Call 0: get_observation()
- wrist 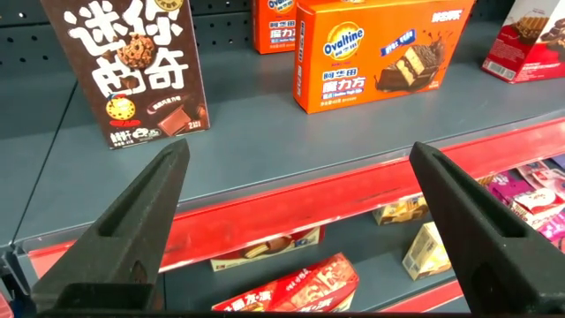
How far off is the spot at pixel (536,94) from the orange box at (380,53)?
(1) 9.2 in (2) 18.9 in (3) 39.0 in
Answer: (1) 9.2 in
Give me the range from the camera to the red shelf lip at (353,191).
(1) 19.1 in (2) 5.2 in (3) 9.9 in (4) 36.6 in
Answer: (3) 9.9 in
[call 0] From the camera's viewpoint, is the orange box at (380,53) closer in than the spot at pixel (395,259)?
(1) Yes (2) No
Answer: (1) Yes
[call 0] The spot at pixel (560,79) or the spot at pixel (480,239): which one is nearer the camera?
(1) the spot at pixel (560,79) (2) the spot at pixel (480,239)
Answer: (2) the spot at pixel (480,239)
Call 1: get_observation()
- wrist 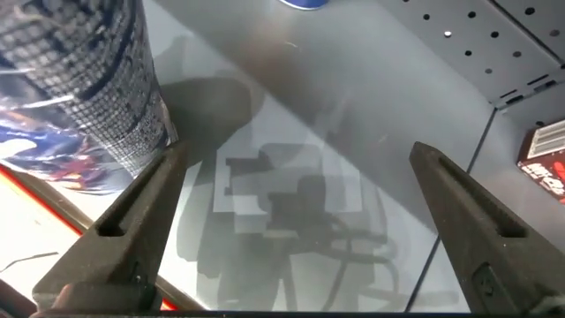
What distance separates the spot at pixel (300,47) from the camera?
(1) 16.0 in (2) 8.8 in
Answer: (2) 8.8 in
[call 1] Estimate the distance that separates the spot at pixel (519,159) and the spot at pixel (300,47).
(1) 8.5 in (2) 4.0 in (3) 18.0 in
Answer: (1) 8.5 in
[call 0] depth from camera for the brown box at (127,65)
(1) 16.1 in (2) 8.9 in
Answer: (2) 8.9 in
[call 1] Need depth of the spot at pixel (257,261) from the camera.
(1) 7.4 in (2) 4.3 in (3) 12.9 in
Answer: (1) 7.4 in
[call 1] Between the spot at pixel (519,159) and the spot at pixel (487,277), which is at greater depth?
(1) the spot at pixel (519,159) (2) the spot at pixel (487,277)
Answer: (1) the spot at pixel (519,159)
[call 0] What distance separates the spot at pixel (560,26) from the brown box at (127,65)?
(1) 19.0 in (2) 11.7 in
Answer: (1) 19.0 in
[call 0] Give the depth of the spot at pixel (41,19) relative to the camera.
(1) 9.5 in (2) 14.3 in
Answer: (2) 14.3 in
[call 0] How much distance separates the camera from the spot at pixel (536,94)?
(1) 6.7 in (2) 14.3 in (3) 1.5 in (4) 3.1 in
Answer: (2) 14.3 in
